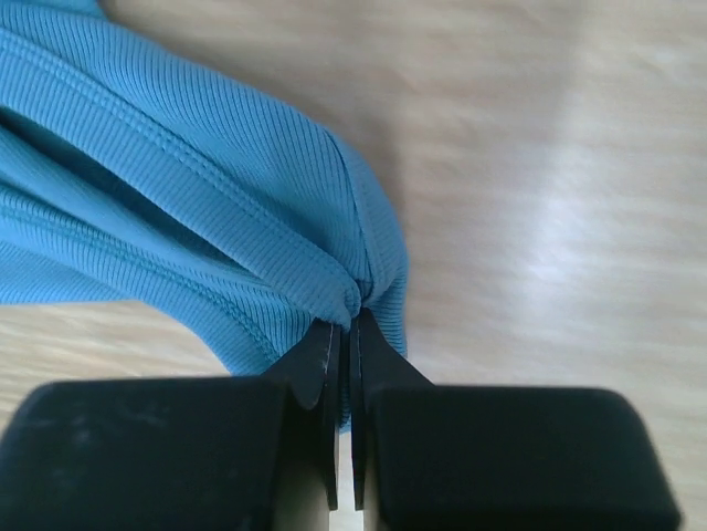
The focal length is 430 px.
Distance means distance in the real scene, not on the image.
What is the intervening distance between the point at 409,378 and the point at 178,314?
0.097m

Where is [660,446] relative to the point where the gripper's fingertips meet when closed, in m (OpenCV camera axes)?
(0.112, 0.047, 0.004)

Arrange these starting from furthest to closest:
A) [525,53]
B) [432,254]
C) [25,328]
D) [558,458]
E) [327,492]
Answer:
[25,328], [432,254], [525,53], [327,492], [558,458]

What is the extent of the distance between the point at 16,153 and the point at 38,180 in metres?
0.011

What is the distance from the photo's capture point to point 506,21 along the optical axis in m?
0.115

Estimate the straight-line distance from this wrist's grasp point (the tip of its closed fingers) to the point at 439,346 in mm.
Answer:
34

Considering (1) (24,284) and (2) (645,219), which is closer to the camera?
(2) (645,219)

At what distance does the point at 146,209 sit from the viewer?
14.1 cm

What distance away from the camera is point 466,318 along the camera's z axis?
14.7 cm

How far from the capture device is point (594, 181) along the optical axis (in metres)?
0.126

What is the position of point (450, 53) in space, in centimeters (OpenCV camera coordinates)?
(2.7, -5.9, 12.0)

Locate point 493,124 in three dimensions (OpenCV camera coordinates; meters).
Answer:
(0.040, -0.041, 0.125)

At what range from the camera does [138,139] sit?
128mm

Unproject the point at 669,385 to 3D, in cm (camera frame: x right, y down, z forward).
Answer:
(10.7, 4.1, 14.5)

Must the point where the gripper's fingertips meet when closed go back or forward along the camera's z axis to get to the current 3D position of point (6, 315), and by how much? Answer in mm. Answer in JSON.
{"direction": "forward", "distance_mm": 25}

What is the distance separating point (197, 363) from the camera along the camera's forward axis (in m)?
0.169

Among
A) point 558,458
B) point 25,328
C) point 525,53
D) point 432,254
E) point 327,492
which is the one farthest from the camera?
point 25,328

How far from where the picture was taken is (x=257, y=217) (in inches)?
5.13

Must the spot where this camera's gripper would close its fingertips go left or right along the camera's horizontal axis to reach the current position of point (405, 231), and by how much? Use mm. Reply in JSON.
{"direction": "right", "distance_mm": 19}

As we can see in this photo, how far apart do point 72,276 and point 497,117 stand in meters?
0.155

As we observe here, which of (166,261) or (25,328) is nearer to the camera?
(166,261)

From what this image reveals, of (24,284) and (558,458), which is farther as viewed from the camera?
(24,284)

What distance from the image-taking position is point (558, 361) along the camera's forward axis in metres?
0.148

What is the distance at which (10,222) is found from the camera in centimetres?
14.3

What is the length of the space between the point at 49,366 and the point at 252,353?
0.328 feet

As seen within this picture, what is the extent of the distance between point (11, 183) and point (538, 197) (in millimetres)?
170

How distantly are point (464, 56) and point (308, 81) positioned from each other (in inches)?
1.78
